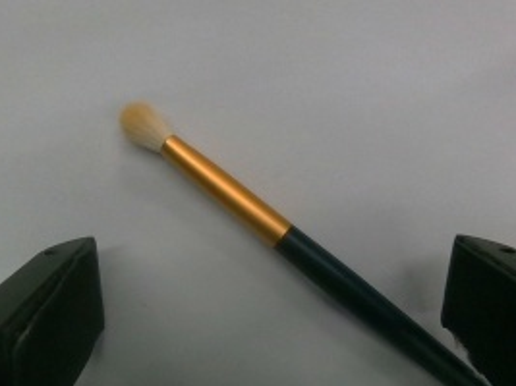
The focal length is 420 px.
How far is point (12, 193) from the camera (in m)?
0.10
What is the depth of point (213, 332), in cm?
10.2
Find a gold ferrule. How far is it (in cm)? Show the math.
Pixel: (232, 195)
Edge pixels: (166, 139), (282, 236)
Size in pixels = √((282 − 166)² + (236 − 139)²) = 151 px
Real size ≈ 3.7 cm
Distance = focal length × real size ÷ size in pixels = 420 × 3.7 ÷ 151 = 10.3 cm
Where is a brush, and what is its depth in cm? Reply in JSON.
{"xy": [147, 130], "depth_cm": 10.5}
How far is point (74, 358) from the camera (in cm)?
7.8
